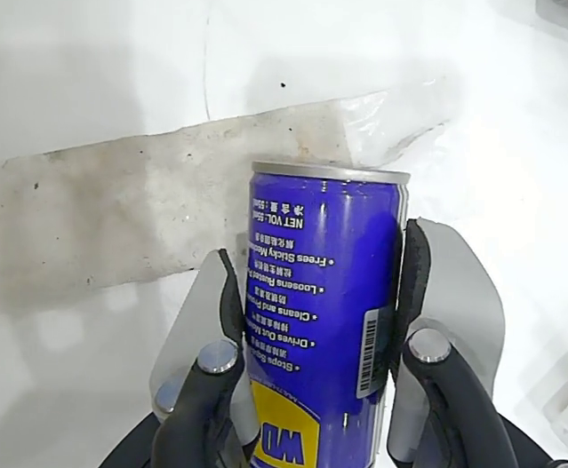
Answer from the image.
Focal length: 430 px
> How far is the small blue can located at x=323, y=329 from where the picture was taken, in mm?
Close to 100 millimetres.
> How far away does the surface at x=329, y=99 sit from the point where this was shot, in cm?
Its depth is about 14.2 centimetres.
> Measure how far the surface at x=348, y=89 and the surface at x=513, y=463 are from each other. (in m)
Approximately 0.117 metres.
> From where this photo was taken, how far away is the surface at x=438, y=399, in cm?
7.5 centimetres, roughly.
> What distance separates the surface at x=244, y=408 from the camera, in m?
Looks like 0.092 metres.
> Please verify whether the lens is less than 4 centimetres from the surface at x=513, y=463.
No
